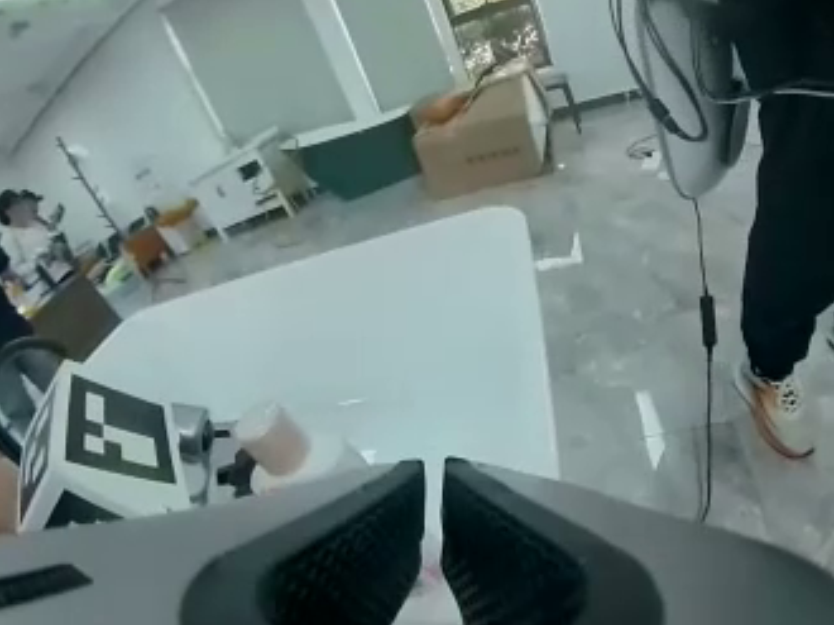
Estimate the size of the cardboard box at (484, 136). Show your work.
Physical size ≈ 80.2 cm
Edges: (418, 154), (548, 119)
Size in the image = sqrt((548 - 418)^2 + (154 - 119)^2) = 135 px
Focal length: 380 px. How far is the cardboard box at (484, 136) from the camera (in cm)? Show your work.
Depth = focal length * physical size / size in the image = 380 * 80.2 / 135 = 225.7 cm
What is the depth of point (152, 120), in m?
3.406
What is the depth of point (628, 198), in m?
1.764
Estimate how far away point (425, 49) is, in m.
3.090
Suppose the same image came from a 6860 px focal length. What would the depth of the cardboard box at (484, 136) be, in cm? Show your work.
Depth = focal length * physical size / size in the image = 6860 * 80.2 / 135 = 4075.3 cm
